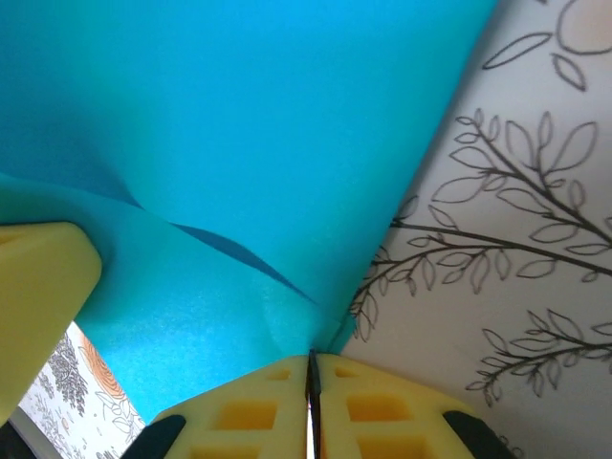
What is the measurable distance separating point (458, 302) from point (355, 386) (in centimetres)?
2.6

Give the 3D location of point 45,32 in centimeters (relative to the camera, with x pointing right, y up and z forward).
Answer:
(-6.9, 5.1, 9.6)

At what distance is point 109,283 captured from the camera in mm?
118

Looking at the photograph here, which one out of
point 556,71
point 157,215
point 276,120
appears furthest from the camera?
point 157,215

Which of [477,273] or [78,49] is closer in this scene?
[477,273]

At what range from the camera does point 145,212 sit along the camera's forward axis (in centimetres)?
10.0

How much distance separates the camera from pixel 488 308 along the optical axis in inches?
2.62

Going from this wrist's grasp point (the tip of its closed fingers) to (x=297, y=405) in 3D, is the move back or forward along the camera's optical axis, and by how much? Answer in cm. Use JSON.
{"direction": "back", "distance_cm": 2.8}

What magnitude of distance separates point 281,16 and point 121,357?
0.12 meters

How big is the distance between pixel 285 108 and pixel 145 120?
39 millimetres

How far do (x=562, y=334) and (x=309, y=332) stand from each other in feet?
0.17

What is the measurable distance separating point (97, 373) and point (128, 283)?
10.0 cm

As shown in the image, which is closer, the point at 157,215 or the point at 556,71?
the point at 556,71

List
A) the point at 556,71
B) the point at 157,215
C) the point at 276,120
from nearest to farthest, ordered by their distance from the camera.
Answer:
the point at 556,71 < the point at 276,120 < the point at 157,215

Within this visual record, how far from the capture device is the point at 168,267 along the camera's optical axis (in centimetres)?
10.4

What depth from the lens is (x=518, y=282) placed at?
0.06 meters

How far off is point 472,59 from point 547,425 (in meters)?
0.06

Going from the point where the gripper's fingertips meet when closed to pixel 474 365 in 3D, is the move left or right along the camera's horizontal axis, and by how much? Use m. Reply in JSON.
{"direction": "right", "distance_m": 0.030}

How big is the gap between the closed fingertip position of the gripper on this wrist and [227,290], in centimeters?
3.0

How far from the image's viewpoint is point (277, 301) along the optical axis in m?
0.09

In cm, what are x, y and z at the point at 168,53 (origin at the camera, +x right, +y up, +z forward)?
(-3.1, 3.9, 8.1)

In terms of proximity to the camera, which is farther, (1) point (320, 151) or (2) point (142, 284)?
(2) point (142, 284)

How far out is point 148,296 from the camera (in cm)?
11.3

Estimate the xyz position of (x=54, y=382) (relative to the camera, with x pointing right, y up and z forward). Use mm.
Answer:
(-157, -95, 227)

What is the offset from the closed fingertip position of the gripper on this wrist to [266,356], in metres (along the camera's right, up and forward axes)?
(-0.012, 0.002, 0.005)

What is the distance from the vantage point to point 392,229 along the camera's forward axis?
74 millimetres

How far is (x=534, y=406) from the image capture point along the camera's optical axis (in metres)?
0.07
